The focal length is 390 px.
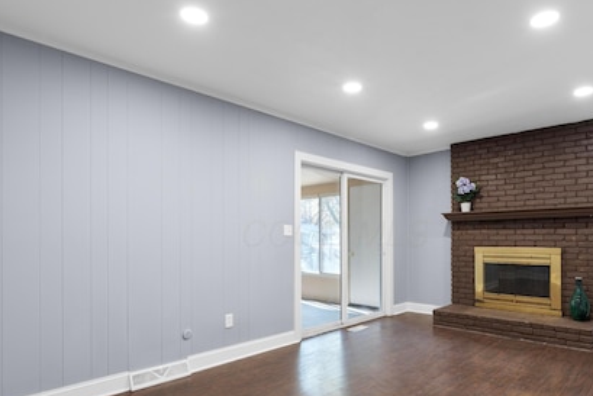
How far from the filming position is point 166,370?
3.26 metres

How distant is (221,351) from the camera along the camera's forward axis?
143 inches

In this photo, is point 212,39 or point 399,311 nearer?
point 212,39

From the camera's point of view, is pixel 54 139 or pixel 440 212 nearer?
pixel 54 139

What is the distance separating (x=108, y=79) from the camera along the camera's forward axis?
3.26 m

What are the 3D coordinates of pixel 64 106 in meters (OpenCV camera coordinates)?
(-1.62, -0.63, 3.02)

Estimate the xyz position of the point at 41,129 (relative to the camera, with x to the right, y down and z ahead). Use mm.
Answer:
(-1714, -443, 2898)

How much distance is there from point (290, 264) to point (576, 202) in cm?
347

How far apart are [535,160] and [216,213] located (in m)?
3.95

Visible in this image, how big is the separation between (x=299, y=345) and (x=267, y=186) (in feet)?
5.84

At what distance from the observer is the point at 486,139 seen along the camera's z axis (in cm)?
523

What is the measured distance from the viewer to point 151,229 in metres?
3.35

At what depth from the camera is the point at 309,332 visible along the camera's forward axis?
4.57 metres

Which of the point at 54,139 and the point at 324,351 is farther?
the point at 324,351

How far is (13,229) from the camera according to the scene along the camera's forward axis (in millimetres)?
2725

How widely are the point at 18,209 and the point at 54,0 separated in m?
1.31

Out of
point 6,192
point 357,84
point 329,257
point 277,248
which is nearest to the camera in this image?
point 6,192

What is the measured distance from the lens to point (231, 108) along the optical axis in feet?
13.2

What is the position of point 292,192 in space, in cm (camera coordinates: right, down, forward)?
(-2, -5, 444)

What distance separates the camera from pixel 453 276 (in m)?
5.39

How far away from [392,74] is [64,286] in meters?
3.00

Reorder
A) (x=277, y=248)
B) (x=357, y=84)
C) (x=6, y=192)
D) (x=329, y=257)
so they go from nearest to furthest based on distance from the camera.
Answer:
(x=6, y=192) < (x=357, y=84) < (x=277, y=248) < (x=329, y=257)

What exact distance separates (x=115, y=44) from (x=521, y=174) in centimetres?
463
